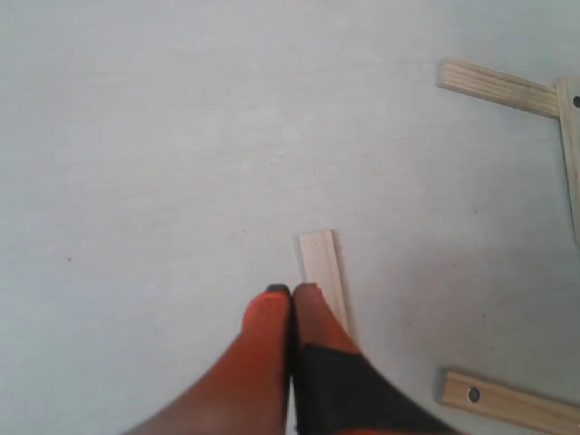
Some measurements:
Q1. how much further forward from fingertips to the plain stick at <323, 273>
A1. 11.5 centimetres

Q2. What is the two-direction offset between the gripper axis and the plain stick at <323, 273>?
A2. right by 1.8 centimetres / down by 5.4 centimetres

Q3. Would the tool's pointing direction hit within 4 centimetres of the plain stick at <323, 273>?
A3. no

